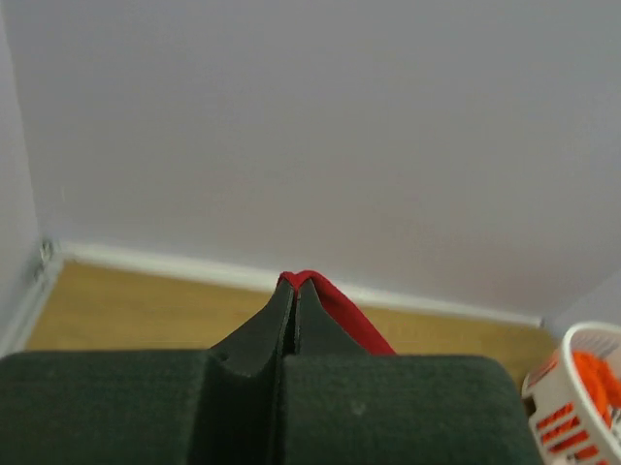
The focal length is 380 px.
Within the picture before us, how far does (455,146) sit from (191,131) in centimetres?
41.0

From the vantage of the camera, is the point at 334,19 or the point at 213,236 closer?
the point at 334,19

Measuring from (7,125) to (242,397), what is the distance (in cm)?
59.3

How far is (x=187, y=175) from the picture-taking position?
0.597 meters

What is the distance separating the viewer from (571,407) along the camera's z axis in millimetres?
630

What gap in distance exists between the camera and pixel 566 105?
22.80 inches

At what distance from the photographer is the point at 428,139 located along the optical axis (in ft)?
1.955

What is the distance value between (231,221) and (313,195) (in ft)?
0.502

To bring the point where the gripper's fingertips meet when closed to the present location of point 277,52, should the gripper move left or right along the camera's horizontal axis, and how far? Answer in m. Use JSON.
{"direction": "left", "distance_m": 0.039}

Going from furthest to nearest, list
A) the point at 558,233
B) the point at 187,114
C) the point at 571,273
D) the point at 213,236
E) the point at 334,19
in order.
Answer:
1. the point at 571,273
2. the point at 558,233
3. the point at 213,236
4. the point at 187,114
5. the point at 334,19

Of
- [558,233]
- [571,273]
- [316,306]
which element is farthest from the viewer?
[571,273]

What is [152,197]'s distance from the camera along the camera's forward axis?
617mm

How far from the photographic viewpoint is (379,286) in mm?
834

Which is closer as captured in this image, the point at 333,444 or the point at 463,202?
the point at 333,444

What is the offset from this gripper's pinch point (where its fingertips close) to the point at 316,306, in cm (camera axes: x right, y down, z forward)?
(0.7, 0.1, -3.9)

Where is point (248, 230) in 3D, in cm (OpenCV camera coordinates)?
(-11.5, -1.3, 68.5)

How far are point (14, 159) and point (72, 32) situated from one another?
0.192m

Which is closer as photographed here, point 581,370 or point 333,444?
point 333,444

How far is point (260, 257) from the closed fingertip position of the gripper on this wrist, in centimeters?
59.3

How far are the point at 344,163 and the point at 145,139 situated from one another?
0.993ft

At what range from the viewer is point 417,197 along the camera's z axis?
26.54 inches

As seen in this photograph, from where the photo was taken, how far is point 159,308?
2.150 feet

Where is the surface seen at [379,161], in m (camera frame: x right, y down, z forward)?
(0.108, -0.123, 0.615)

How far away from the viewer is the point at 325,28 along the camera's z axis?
47.2 centimetres

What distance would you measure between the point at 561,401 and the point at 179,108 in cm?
78.0

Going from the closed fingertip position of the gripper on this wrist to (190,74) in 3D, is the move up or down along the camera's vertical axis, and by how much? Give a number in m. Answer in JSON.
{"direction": "up", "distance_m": 0.232}

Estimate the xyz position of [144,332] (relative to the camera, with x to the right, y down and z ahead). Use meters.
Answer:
(-0.274, 0.155, 0.613)
